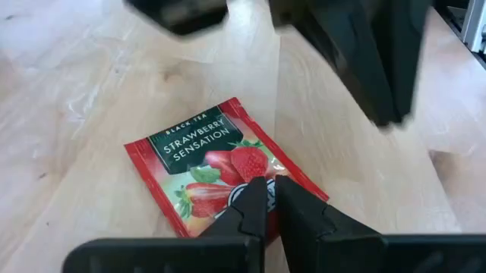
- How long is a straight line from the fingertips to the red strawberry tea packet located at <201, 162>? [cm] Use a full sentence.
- From the fingertips, the distance to the red strawberry tea packet located at <201, 162> comes to 3.3 centimeters.
